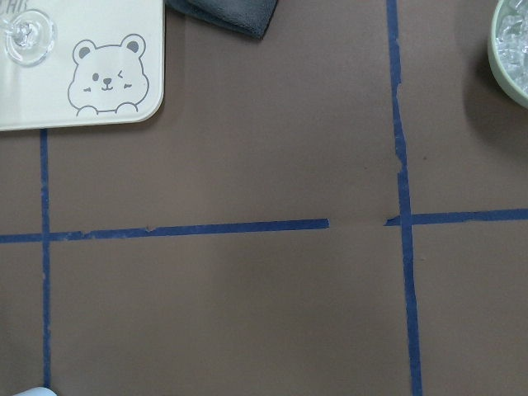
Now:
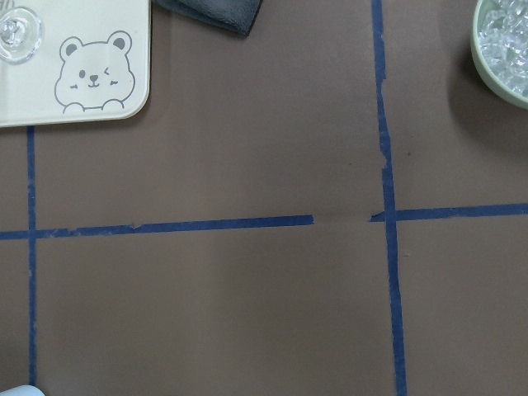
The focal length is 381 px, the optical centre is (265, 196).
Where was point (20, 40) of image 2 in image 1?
[32, 43]
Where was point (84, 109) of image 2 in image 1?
[98, 112]
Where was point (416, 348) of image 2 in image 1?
[431, 352]
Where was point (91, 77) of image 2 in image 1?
[105, 81]
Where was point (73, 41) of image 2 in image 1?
[86, 44]
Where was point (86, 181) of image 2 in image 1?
[100, 184]
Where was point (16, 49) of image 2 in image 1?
[29, 51]
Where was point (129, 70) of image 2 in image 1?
[143, 73]
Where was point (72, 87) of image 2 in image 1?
[85, 90]
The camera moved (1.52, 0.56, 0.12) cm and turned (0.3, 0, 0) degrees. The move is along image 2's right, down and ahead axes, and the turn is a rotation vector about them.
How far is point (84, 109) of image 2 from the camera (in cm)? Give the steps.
Match in image 1: (98, 112)
Lens distortion: small
With the camera's turn undone = (98, 112) rotated by (-0.3, 0, 0) degrees = (98, 114)
Shift in x = 98 - 84 = 14 px
Pixels from centre = 98 - 265 = -167 px
Depth = (focal length · move right - pixels from centre · move ahead) / shift = (381 · 1.52 - (-167) · 0.12) / 14 = (579.12 - (-20.04)) / 14 = 599.16 / 14 = 42.8 cm
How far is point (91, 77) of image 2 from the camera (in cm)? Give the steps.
Match in image 1: (105, 81)
Lens distortion: small
With the camera's turn undone = (105, 81) rotated by (-0.3, 0, 0) degrees = (105, 83)
Shift in x = 105 - 91 = 14 px
Pixels from centre = 105 - 265 = -160 px
Depth = (focal length · move right - pixels from centre · move ahead) / shift = (381 · 1.52 - (-160) · 0.12) / 14 = (579.12 - (-19.2)) / 14 = 598.32 / 14 = 42.7 cm
